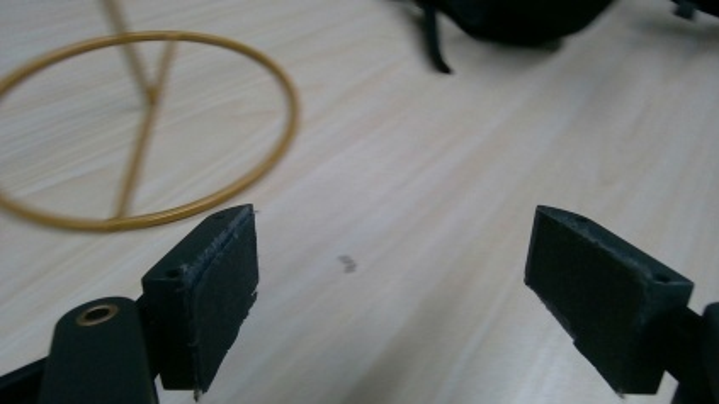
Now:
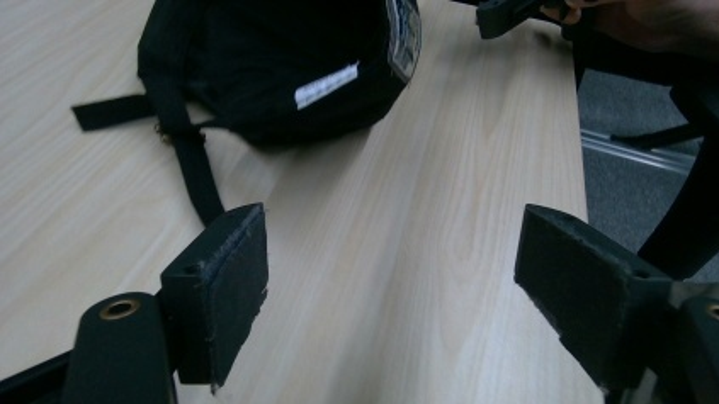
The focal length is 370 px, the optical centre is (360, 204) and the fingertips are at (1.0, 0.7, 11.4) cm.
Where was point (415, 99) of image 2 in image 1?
[604, 43]
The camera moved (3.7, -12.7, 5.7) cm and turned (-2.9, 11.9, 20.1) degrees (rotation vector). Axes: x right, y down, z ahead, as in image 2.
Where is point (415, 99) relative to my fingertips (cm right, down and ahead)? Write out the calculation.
Match in image 1: (604, 43)
Lens distortion: small
Corrected for the turn = (604, 43) rotated by (2.9, -11.9, -20.1) degrees = (446, -21)
Disparity in y = -21 - 99 = -120 px
Pixels from centre = -21 - 204 = -225 px
Depth = (focal length * move down - pixels from centre * move ahead) / disparity = (370 * (-12.7) - (-225) * 5.7) / (-120) = (-4699 - (-1282.5)) / (-120) = -3416.5 / (-120) = 28.5 cm
Right of the camera = (x - centre x) * depth / focal length = (415 - 360) * 28.5 / 370 = 4.2 cm
Down from the camera = (y - centre y) * depth / focal length = (99 - 204) * 28.5 / 370 = -8.1 cm
From the fingertips = (right, down, depth) - fingertips = (4.2, -8.1, 28.5) - (1.0, 0.7, 11.4) = (3.2, -8.8, 17.1) cm
Is that point where the fingertips would close? no
